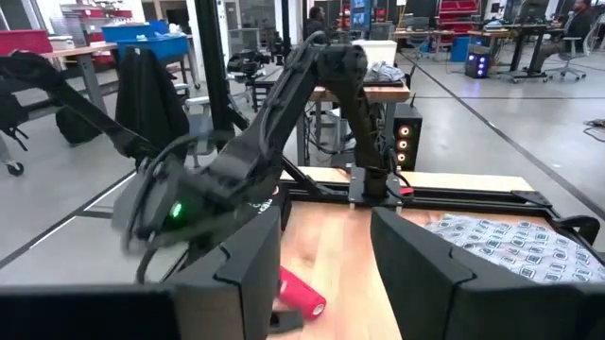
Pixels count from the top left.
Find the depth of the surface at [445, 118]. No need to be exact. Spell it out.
Three hundred ninety-four centimetres
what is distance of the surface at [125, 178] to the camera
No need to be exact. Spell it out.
Two hundred sixty-seven centimetres
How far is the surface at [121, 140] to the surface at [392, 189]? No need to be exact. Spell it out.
Sixty-six centimetres
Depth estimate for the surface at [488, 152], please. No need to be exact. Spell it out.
Two hundred ninety-eight centimetres
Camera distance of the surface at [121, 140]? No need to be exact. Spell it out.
Seventy-four centimetres
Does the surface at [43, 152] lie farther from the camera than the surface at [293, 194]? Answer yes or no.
Yes
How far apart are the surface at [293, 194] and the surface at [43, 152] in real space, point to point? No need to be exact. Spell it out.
Three hundred sixty-nine centimetres
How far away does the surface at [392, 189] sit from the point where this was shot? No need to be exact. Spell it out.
Seventy-three centimetres
